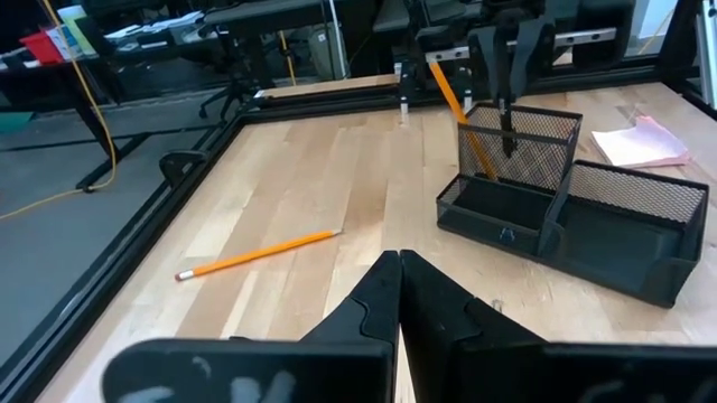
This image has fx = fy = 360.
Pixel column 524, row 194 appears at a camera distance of 368 mm.
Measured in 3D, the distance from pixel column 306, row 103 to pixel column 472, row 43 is 420 mm.
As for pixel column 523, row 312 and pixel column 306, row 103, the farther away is pixel column 306, row 103.
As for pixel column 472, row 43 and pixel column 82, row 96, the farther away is pixel column 82, row 96.
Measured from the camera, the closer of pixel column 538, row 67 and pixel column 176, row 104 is pixel column 538, row 67.
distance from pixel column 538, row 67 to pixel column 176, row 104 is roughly 3763 mm
